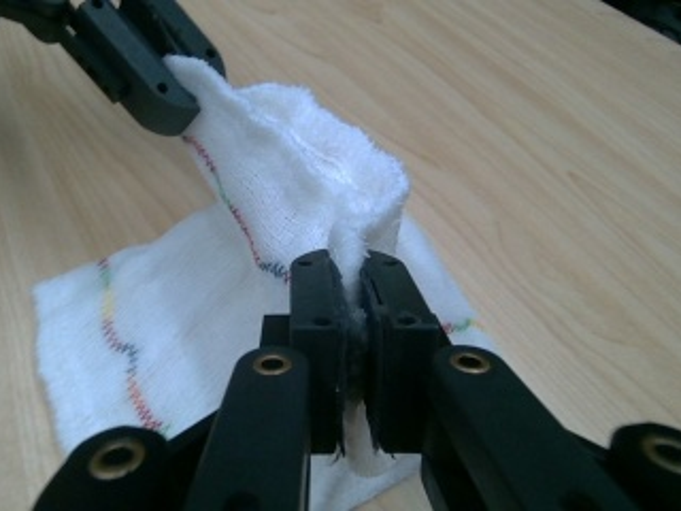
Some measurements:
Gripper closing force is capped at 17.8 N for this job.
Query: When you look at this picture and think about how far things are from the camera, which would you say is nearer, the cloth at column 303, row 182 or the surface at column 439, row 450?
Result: the surface at column 439, row 450
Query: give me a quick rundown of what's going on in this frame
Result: A white cloth with multicoloured stitching is lying partly folded on a light wood-grain surface. The black gripper in the foreground is pinching it, and another black gripper at the top left is at a corner of it.
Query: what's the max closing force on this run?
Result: The closing force is capped at 17.8 N.
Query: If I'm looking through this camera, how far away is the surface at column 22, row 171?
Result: ~222 mm
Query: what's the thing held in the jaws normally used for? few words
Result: wiping or drying things
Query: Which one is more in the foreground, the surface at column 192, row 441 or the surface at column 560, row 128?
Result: the surface at column 192, row 441
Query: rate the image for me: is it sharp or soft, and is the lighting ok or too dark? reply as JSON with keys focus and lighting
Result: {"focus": "soft", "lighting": "ok"}
